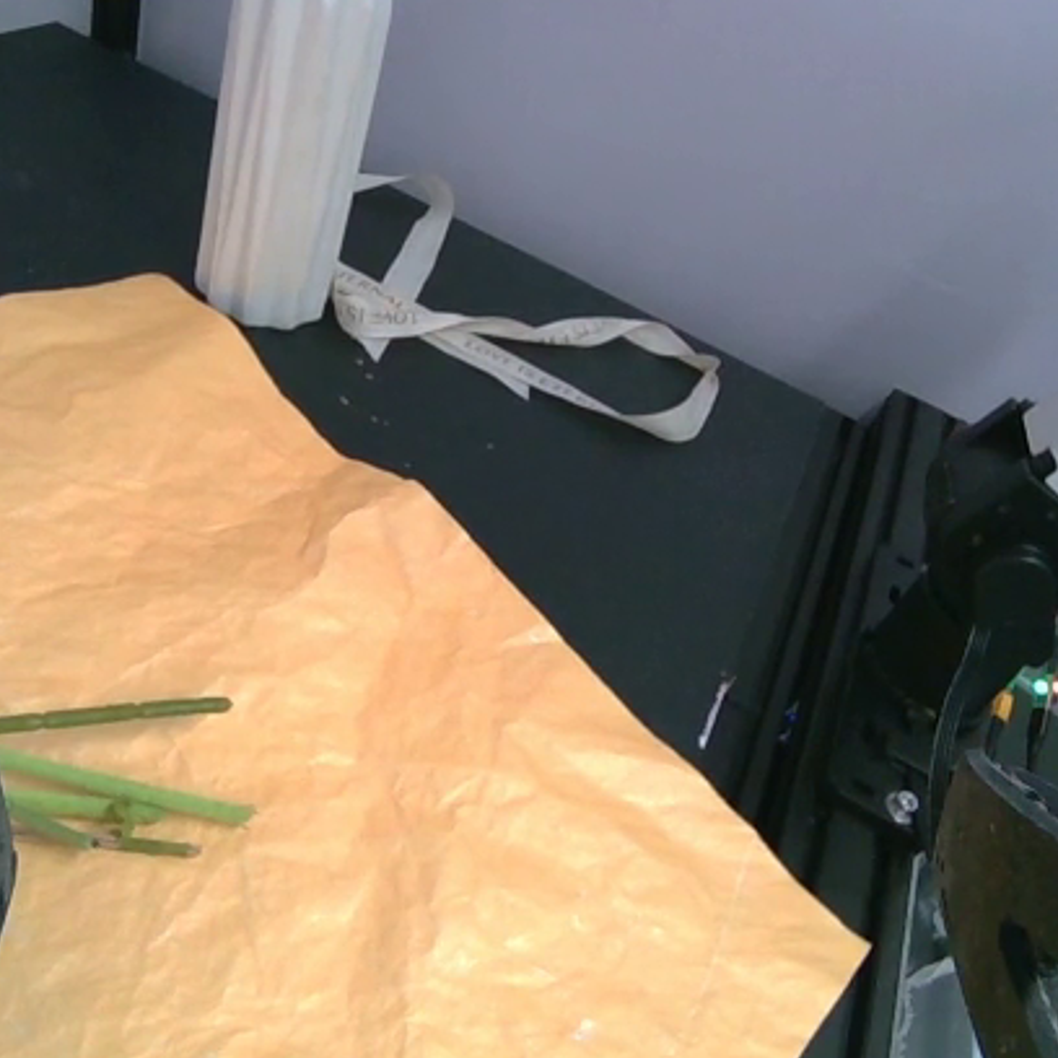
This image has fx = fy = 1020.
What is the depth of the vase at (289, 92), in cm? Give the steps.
Physical size ≈ 7.7 cm
Opposite edges: (222, 82), (370, 106)
Size in pixels = √((370 - 222)² + (106 - 82)²) = 150 px
Depth = focal length × physical size / size in pixels = 1020 × 7.7 / 150 = 52.4 cm
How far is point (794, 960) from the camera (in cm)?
39.1
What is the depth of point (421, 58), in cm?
79.1
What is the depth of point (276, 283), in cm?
58.3
